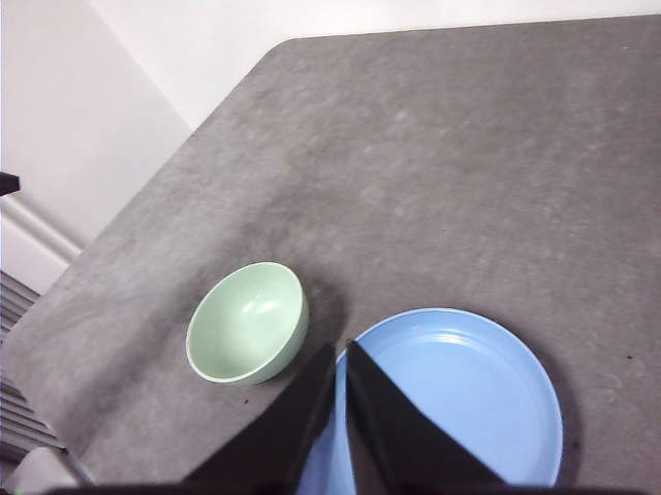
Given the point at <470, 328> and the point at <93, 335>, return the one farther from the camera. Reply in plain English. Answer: Of the point at <470, 328> and the point at <93, 335>, the one sitting further away is the point at <93, 335>.
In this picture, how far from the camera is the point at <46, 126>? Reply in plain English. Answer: The estimated depth of the point at <46, 126> from the camera is 121.9 centimeters.
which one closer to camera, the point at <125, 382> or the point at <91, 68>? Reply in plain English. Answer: Looking at the point at <125, 382> and the point at <91, 68>, the camera sits closer to the point at <125, 382>.
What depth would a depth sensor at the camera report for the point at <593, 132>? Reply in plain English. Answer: The point at <593, 132> appears at a camera distance of 50.1 centimeters.
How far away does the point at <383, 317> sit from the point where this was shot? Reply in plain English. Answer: The camera is separated from the point at <383, 317> by 47.1 centimeters.
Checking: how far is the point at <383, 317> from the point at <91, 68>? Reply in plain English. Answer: Going straight from the point at <383, 317> to the point at <91, 68> covers 117.5 centimeters.
